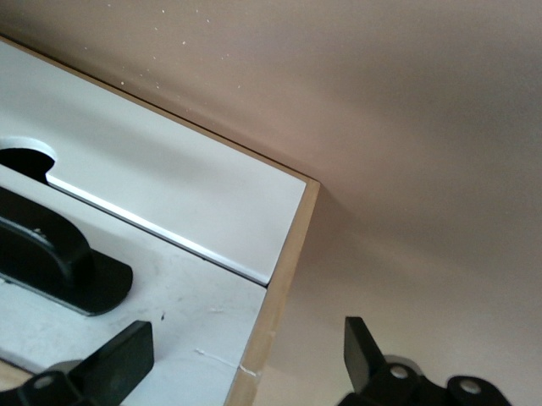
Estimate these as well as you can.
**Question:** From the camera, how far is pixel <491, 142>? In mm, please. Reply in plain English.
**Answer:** The estimated depth of pixel <491, 142> from the camera is 213 mm.

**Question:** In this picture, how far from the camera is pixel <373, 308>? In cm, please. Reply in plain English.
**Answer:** Seen from the camera, pixel <373, 308> lies at a depth of 34.2 cm.

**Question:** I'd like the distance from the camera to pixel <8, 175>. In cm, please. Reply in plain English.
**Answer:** Looking through the camera, pixel <8, 175> is about 19.0 cm away.

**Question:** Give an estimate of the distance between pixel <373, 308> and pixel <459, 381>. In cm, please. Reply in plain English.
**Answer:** Going straight from pixel <373, 308> to pixel <459, 381> covers 25.5 cm.

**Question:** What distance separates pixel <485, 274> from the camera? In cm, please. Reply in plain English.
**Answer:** The distance between the lens and pixel <485, 274> is 27.8 cm.

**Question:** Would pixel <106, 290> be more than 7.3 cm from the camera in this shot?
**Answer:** yes

